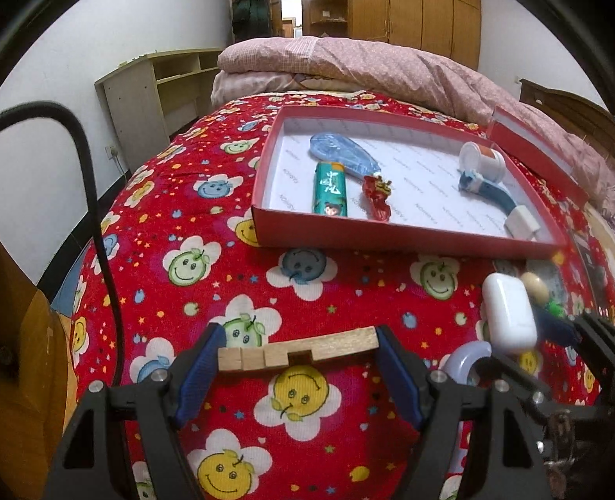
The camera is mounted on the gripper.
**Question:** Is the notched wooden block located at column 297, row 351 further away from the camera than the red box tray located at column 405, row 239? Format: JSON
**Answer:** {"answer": false}

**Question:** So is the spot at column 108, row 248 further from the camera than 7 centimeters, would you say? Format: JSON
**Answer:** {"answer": true}

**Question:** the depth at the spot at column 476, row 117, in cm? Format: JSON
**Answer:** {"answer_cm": 53.1}

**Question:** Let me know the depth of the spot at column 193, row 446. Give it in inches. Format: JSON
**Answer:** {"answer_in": 3.0}

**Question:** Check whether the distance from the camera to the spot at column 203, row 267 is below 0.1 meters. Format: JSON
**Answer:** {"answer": false}

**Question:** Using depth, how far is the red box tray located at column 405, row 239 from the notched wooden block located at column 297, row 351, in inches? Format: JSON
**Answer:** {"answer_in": 3.4}

